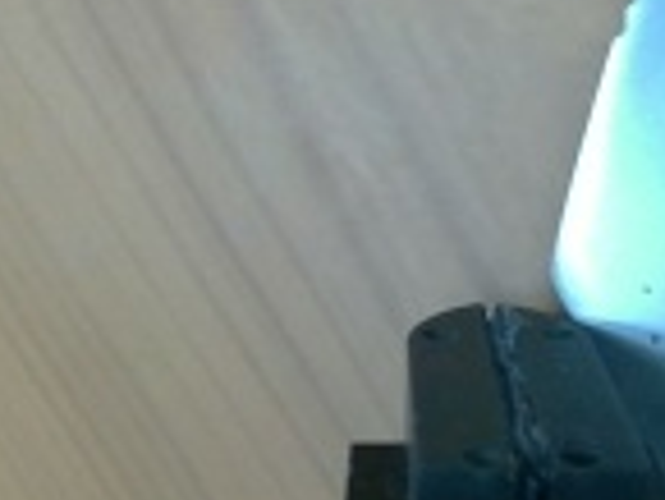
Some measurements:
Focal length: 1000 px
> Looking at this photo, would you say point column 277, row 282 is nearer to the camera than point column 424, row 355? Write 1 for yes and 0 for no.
0
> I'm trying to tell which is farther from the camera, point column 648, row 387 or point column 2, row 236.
Point column 2, row 236
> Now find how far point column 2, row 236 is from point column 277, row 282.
About 1.8 inches
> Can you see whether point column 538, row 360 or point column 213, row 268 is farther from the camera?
Point column 213, row 268
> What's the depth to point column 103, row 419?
About 5.3 inches
